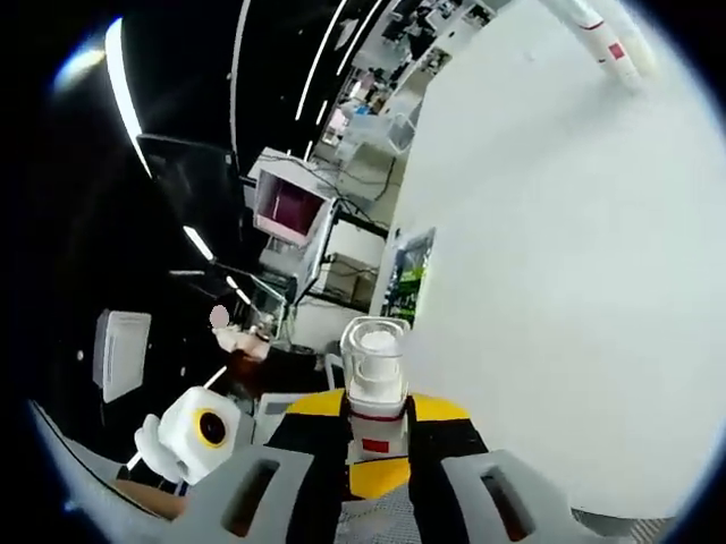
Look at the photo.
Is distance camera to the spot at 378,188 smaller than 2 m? Nope
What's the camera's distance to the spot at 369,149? 3.13 m
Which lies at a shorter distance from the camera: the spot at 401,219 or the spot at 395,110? The spot at 401,219
